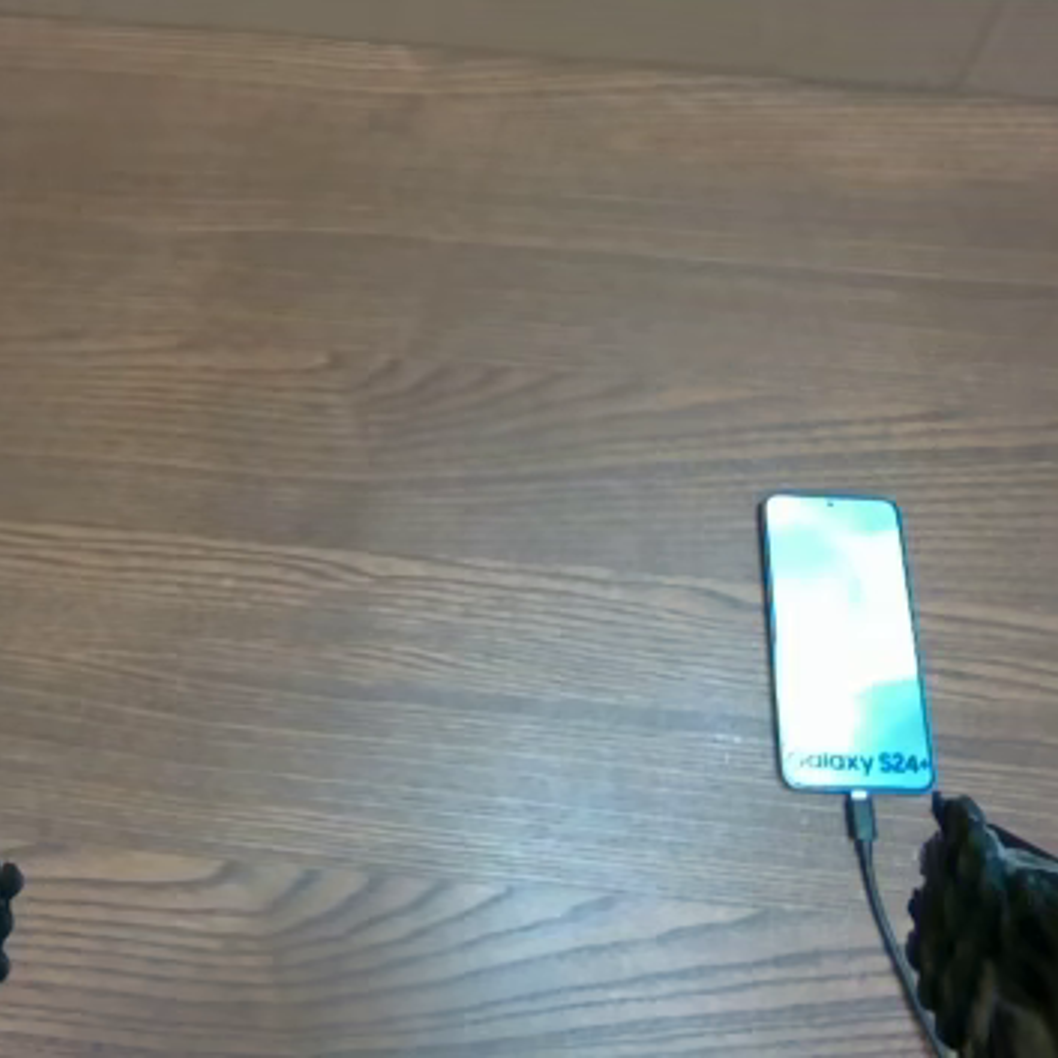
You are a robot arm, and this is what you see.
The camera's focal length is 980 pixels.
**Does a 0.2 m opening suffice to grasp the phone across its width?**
yes

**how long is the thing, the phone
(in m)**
The span of the phone along its longest direction is 0.155 m.

